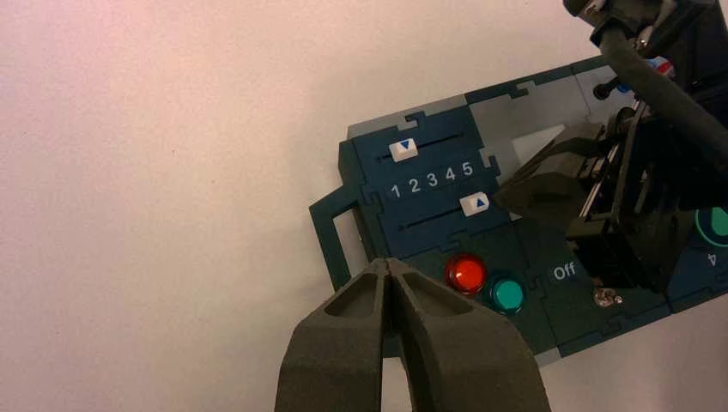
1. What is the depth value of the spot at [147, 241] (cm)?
34.5 centimeters.
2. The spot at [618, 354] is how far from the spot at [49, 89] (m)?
0.615 meters.
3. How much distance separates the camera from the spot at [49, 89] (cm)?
35.6 centimeters.
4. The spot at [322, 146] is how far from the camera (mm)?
370 millimeters.
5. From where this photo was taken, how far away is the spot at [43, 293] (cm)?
33.2 centimeters.
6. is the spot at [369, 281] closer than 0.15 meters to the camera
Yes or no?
Yes.
